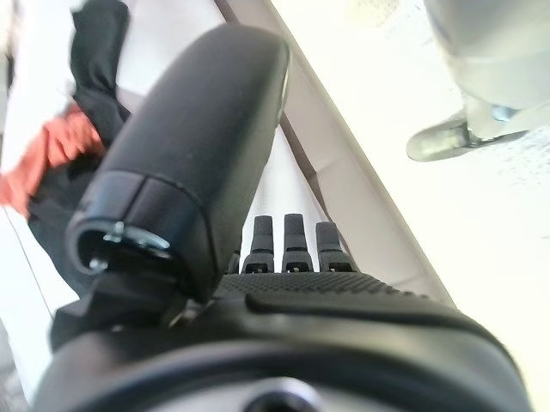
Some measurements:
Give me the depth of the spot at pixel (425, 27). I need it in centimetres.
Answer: approx. 54.4 cm
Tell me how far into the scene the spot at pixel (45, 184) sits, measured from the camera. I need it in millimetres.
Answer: approx. 445 mm
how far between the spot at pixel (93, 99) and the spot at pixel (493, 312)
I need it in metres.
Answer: approx. 0.899 m
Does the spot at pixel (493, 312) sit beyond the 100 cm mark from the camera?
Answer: no
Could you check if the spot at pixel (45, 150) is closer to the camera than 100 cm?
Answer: yes
